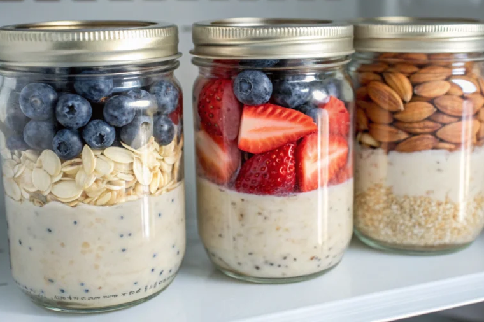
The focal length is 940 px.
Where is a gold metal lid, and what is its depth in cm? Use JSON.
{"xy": [86, 42], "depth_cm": 41.2}
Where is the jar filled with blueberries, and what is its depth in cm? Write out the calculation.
Pixel: (91, 160)
Endpoints: (85, 23), (99, 310)
Size in the image = √((99 - 85)² + (310 - 23)²) = 287 px
True size ≈ 13.2 cm
Distance = focal length · true size / size in the image = 940 · 13.2 / 287 = 43.2 cm
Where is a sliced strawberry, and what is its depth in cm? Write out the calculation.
Pixel: (271, 127)
Endpoints: (239, 132), (313, 121)
Size in the image = √((313 - 239)² + (132 - 121)²) = 75 px
True size ≈ 3.5 cm
Distance = focal length · true size / size in the image = 940 · 3.5 / 75 = 43.9 cm
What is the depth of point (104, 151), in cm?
42.3
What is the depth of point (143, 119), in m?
0.433
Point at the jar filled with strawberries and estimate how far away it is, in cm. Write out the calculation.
Pixel: (273, 145)
Endpoints: (269, 20), (277, 282)
Size in the image = √((277 - 269)² + (282 - 20)²) = 262 px
True size ≈ 12.8 cm
Distance = focal length · true size / size in the image = 940 · 12.8 / 262 = 45.9 cm
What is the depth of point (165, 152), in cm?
44.7
